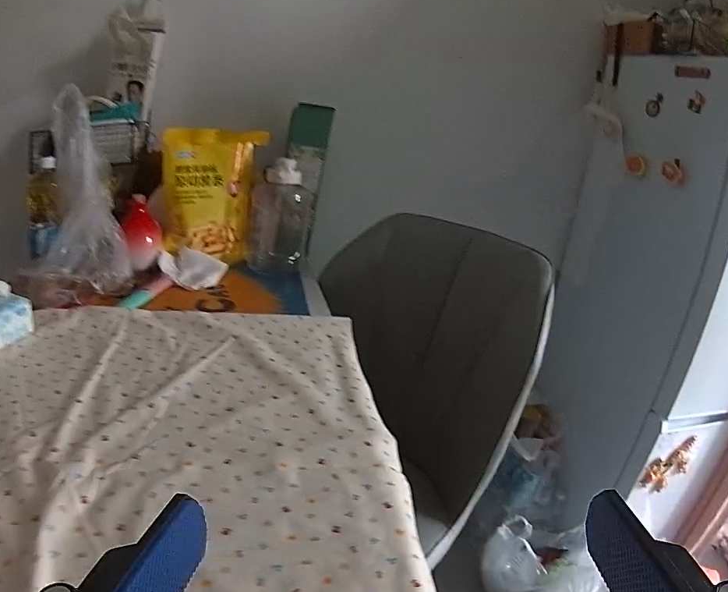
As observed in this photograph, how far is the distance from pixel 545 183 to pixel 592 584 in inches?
40.69

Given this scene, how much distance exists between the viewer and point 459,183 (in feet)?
3.970

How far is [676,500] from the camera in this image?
106.2 centimetres

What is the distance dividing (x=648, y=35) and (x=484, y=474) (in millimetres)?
1153

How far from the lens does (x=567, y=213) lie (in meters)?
1.277

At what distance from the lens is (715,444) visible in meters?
1.017

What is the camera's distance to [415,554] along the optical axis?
343mm

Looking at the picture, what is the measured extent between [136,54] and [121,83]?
73 millimetres

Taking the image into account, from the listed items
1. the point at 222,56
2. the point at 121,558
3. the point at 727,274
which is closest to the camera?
the point at 121,558

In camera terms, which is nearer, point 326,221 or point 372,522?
point 372,522

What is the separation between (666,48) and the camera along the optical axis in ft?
2.993

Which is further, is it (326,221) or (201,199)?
(326,221)

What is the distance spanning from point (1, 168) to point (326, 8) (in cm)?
90.7

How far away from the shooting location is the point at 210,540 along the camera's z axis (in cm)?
32.3

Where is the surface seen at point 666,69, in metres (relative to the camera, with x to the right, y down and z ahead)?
(0.721, -0.591, 0.918)

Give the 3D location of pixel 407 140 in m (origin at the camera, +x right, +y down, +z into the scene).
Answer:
(0.103, -0.391, 1.150)

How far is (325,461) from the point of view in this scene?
17.28 inches

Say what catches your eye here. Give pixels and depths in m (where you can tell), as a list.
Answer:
- yellow snack bag [207,192]: 0.897 m
- crumpled tissue [196,267]: 0.880 m
- clear plastic bag [83,207]
- red vase [143,239]: 0.838 m
- grey chair [441,348]: 0.895 m
- tablecloth [98,457]: 0.382 m
